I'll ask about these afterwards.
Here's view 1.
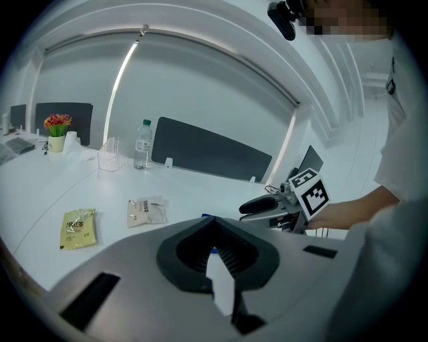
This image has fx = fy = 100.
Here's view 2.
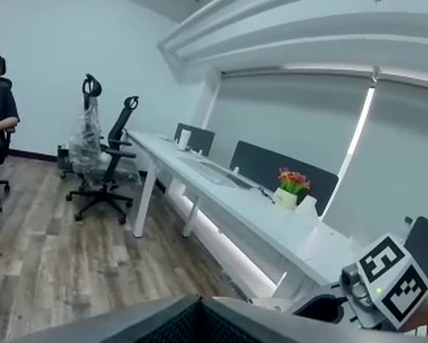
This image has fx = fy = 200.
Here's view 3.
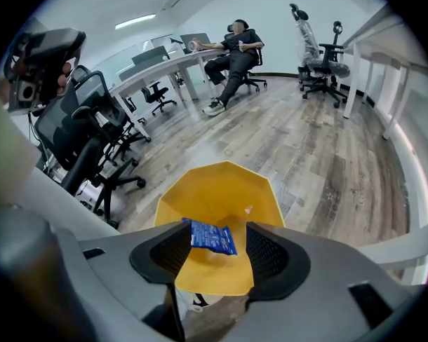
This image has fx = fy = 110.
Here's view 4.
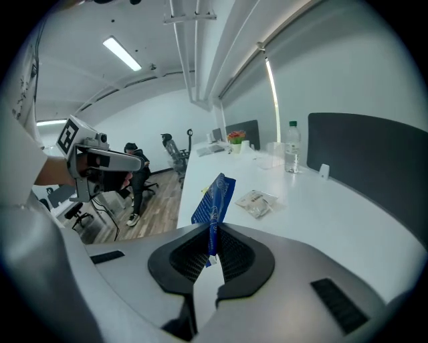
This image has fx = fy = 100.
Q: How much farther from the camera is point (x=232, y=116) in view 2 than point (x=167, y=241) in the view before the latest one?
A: 213.1 cm
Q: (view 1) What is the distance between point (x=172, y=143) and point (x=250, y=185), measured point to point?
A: 56.9 cm
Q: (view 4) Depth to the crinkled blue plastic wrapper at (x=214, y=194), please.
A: 11.8 cm
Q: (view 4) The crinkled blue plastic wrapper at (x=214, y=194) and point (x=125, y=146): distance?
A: 275.5 cm
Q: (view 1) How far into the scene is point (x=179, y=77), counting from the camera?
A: 58.1 cm
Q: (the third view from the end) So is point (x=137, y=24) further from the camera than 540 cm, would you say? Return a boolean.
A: false
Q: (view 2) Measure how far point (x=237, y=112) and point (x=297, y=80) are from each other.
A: 72.8 cm
